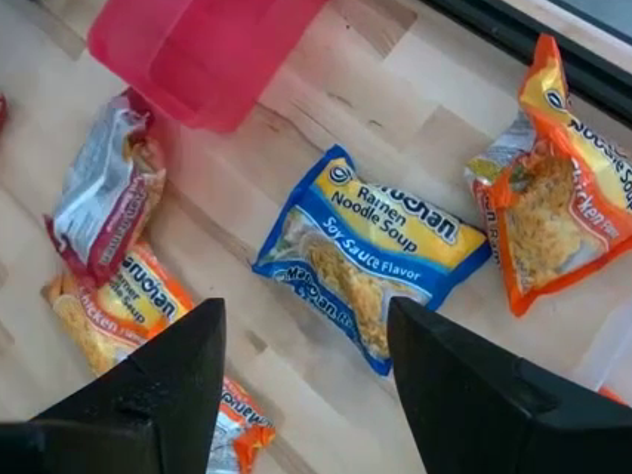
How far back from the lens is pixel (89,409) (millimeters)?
58 millimeters
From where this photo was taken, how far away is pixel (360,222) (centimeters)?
32 centimeters
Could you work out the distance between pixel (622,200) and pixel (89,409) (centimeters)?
29 centimeters
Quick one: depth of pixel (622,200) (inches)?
11 inches
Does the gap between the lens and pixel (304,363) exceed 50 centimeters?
No
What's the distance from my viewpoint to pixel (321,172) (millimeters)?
343 millimeters
